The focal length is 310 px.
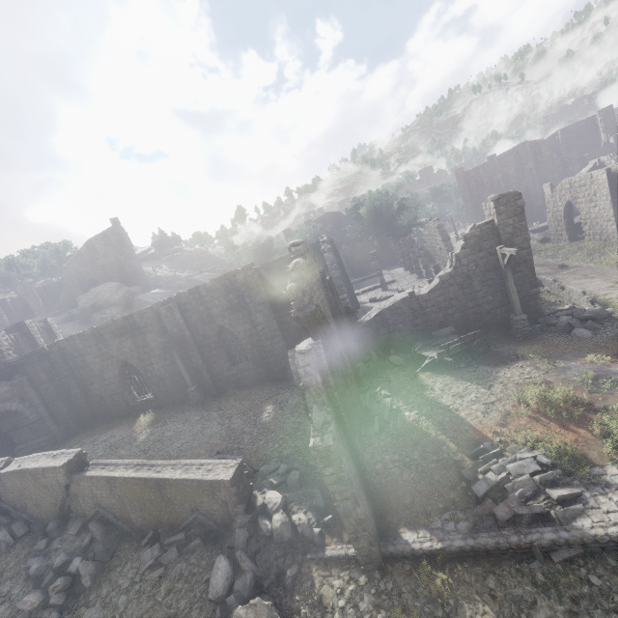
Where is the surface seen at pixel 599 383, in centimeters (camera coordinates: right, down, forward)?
(1002, 258, 1067)

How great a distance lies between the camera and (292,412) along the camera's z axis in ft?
49.5

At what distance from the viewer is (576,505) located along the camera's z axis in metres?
7.50

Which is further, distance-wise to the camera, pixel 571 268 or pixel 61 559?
pixel 571 268

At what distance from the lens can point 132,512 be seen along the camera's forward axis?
10797mm

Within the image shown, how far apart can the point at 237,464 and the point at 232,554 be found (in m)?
2.44

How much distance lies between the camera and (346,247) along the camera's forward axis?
46000 mm

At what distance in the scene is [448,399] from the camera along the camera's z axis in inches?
489

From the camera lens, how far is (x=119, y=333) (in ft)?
66.8

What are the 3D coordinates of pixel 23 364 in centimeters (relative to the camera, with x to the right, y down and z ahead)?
(-1866, 363, 2020)

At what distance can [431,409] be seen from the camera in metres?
12.1

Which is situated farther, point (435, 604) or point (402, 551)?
point (402, 551)

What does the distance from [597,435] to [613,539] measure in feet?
10.3

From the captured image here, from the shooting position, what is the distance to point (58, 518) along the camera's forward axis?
11.7 m

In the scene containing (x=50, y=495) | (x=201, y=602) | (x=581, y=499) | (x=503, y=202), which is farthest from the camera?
(x=503, y=202)

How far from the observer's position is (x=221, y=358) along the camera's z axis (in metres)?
19.9

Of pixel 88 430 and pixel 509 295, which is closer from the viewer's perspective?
pixel 509 295

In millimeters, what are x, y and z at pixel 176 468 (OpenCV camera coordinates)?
(-4555, 5483, 10602)

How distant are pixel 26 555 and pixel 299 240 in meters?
15.6

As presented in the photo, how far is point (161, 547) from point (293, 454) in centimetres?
520

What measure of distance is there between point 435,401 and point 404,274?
24.0m

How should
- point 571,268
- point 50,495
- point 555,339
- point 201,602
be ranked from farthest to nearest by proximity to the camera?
1. point 571,268
2. point 555,339
3. point 50,495
4. point 201,602

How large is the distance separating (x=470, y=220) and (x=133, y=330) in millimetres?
55566
